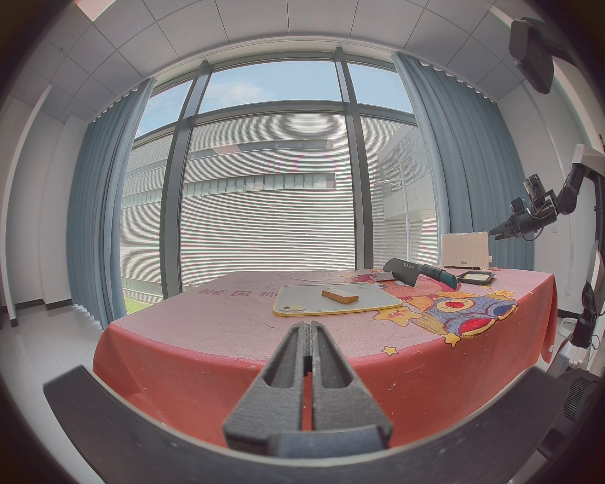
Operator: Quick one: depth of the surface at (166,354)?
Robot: 135mm
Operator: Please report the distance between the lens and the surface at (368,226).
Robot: 1020mm
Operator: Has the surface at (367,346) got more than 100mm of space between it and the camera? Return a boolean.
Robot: True
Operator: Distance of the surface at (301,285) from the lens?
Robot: 468mm
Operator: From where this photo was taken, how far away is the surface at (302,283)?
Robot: 515mm
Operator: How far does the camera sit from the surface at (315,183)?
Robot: 1138mm
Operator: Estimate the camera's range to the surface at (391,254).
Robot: 1086mm
